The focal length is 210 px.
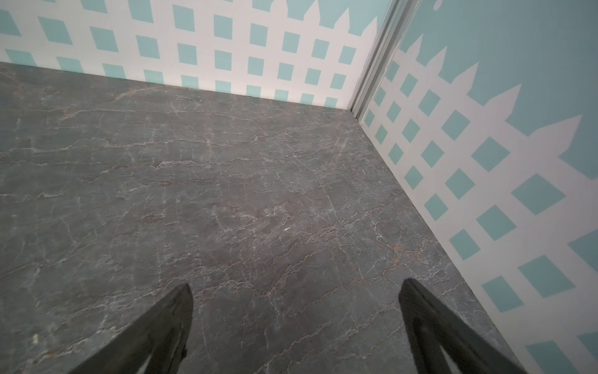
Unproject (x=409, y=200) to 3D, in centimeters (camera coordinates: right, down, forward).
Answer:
(17.4, 2.7, 31.5)

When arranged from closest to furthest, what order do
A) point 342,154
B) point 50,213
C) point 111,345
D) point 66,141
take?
point 111,345 < point 50,213 < point 66,141 < point 342,154

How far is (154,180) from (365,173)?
286 mm

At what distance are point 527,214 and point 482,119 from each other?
0.118 meters

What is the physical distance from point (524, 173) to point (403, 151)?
17.5 centimetres

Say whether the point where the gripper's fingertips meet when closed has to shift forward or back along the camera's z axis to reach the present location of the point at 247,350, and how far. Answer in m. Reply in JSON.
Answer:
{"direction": "forward", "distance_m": 0.057}

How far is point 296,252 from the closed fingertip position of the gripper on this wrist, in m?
0.119

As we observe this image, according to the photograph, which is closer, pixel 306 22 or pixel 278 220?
pixel 278 220

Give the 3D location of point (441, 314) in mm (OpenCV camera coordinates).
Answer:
(53, 45, 75)

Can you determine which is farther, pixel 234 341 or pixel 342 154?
pixel 342 154

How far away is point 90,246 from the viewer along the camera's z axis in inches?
6.77

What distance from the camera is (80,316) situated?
0.142m

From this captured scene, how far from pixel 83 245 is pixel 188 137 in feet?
0.530

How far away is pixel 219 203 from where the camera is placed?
0.758 feet

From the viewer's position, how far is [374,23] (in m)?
0.420

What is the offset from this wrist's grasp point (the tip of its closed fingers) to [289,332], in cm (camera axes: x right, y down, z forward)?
(-0.4, 6.1, 7.0)

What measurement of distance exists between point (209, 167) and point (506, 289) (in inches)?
14.94

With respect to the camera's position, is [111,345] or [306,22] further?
[306,22]

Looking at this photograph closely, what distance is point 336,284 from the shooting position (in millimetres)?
201

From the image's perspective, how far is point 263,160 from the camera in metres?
0.297

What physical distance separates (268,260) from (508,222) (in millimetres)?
279

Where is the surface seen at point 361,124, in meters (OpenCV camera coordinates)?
(0.163, -0.129, 0.508)

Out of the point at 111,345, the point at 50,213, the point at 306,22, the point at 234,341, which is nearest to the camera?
the point at 111,345

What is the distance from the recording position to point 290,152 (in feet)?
1.061

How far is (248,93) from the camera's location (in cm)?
45.7

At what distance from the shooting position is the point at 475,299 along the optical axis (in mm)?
229

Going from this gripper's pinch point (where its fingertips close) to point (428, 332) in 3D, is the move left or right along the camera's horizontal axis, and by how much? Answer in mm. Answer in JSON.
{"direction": "right", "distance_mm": 48}
